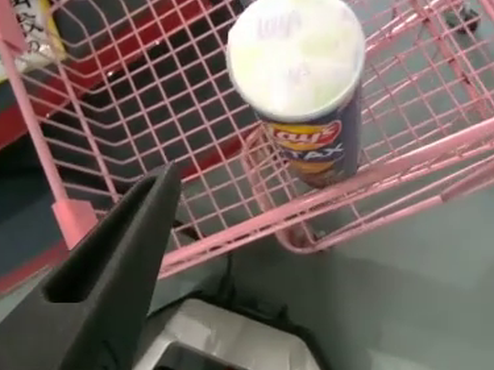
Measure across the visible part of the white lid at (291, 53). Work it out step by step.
Physical span: about 6.8 cm
Endpoints: (227, 53), (364, 53)
Apparent span = 364 - 227 = 137 px
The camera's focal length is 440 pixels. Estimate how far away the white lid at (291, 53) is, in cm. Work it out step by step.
Depth = focal length * physical span / apparent span = 440 * 6.8 / 137 = 21.8 cm
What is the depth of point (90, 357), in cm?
7.6
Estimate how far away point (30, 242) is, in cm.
102.7
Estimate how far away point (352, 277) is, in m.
0.929
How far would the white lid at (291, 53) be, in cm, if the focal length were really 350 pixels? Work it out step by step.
Depth = focal length * physical span / apparent span = 350 * 6.8 / 137 = 17.4 cm
